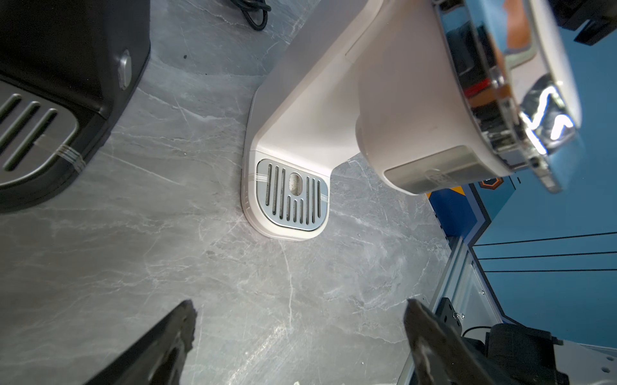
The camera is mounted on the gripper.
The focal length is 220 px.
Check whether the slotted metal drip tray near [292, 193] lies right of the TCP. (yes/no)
no
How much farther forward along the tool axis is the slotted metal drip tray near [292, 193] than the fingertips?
~16.9 centimeters
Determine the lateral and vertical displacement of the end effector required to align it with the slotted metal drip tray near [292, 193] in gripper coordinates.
left: 1.2 centimeters, down: 3.4 centimeters
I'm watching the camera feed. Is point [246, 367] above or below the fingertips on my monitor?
below
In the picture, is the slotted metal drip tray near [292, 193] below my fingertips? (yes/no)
no
